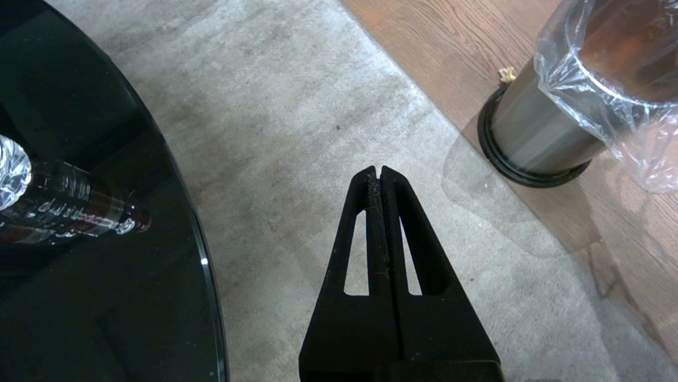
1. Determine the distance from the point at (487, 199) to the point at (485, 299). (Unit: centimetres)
19.5 centimetres
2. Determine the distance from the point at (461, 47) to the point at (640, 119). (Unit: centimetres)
47.2 centimetres
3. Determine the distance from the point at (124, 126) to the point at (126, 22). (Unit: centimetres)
75.0 centimetres
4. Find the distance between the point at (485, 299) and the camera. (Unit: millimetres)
690 millimetres
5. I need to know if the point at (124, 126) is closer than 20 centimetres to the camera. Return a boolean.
false
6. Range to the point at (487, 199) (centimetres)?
74.2 centimetres
